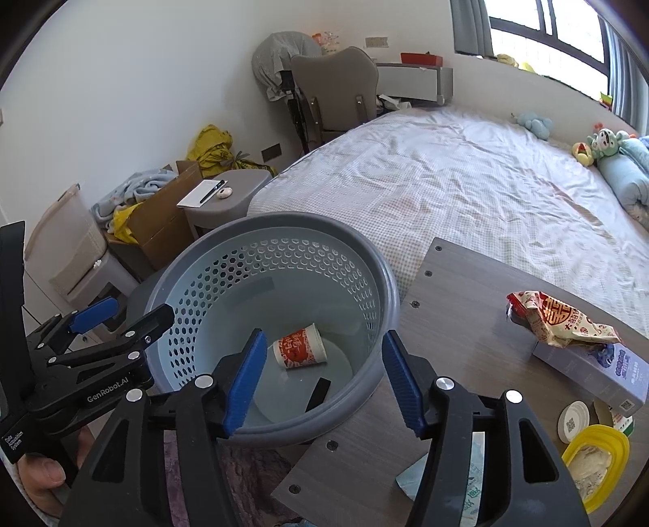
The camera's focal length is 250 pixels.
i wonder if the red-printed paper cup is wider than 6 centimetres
yes

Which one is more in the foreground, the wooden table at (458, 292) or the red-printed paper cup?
the wooden table

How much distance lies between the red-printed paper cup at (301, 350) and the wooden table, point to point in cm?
26.6 centimetres

